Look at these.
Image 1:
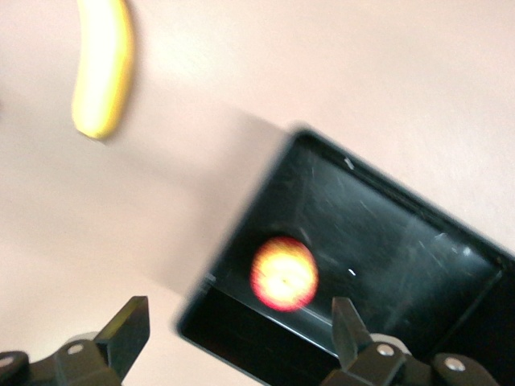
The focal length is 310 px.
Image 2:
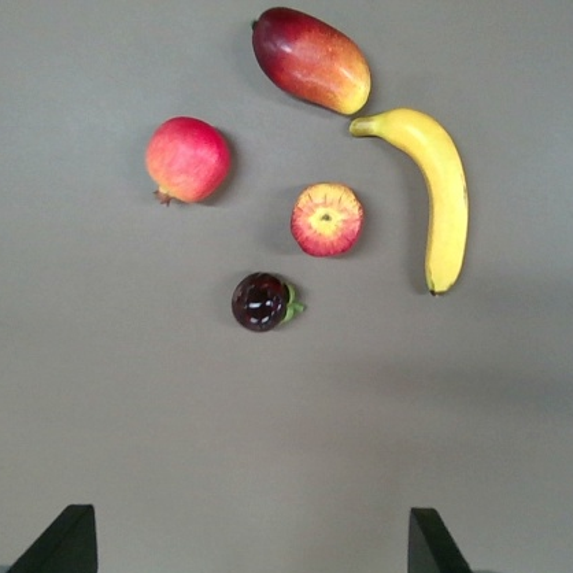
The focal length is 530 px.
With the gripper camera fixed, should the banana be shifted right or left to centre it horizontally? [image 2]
left
